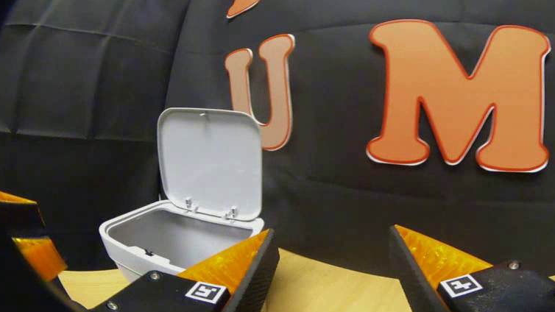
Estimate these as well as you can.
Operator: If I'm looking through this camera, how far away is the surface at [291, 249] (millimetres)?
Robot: Approximately 681mm.
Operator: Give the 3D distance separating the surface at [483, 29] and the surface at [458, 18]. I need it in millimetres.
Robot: I get 59mm.
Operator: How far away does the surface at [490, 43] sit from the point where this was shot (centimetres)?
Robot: I'd say 24.7cm.
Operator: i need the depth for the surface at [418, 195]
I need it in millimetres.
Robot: About 411mm.
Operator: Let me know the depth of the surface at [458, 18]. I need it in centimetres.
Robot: 28.0cm.
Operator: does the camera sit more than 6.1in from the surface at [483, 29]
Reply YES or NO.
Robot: YES
